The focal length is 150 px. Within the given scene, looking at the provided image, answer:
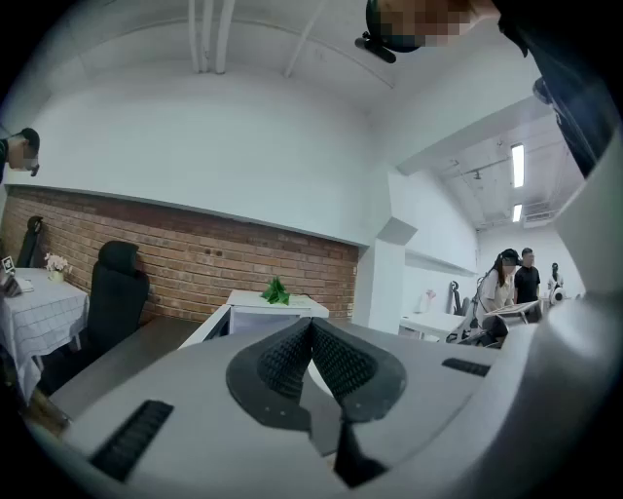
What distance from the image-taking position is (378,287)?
3.416 feet

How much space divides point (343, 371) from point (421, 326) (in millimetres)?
1558

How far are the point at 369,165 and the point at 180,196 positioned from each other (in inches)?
60.34

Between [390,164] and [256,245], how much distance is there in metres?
1.294

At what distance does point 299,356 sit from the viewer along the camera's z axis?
8.8 centimetres

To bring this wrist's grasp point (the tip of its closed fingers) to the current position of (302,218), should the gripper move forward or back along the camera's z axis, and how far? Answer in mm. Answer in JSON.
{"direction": "forward", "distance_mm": 800}

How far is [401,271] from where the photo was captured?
46.43 inches

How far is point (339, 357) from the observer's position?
0.245ft

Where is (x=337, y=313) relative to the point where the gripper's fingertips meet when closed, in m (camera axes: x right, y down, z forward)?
(0.205, 0.462, 0.978)

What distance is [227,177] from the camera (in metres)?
0.741

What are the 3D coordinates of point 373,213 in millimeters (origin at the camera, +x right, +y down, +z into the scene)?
(523, -282, 1145)

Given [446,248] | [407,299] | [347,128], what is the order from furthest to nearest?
1. [446,248]
2. [407,299]
3. [347,128]

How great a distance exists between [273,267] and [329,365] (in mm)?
893

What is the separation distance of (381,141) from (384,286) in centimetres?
148.6

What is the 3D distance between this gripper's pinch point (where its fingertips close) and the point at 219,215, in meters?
0.889

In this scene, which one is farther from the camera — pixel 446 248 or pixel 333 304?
pixel 446 248

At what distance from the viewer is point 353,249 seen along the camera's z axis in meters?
1.230

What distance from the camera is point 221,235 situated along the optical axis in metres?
0.823

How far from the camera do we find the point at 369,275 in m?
1.081

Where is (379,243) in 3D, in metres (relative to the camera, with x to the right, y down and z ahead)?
(0.546, -0.038, 1.099)

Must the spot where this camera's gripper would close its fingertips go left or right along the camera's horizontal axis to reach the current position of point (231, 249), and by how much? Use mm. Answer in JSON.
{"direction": "left", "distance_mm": 495}

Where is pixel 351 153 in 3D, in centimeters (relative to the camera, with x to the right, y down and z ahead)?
(38.1, -86.6, 118.3)

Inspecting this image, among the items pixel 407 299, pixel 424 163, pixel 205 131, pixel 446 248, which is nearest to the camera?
pixel 205 131

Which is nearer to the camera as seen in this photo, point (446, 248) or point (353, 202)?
point (353, 202)

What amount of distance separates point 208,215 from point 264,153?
0.538 meters

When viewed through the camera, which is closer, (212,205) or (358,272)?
(212,205)

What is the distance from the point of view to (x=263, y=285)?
89.6cm
